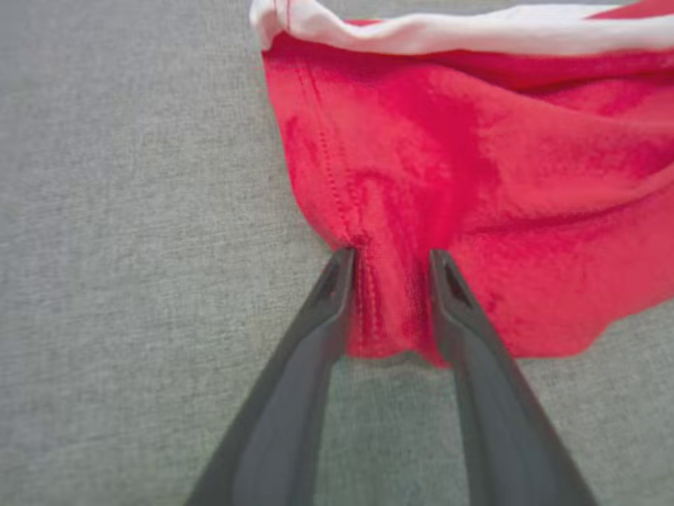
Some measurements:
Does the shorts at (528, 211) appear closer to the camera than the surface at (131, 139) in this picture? Yep
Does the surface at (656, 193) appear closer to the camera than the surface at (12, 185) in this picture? Yep
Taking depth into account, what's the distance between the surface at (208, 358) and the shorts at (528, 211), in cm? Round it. 11cm
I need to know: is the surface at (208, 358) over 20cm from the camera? Nope
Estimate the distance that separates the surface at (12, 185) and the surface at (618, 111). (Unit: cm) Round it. 24cm
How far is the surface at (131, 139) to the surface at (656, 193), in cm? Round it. 20cm
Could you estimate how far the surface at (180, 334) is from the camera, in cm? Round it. 11cm
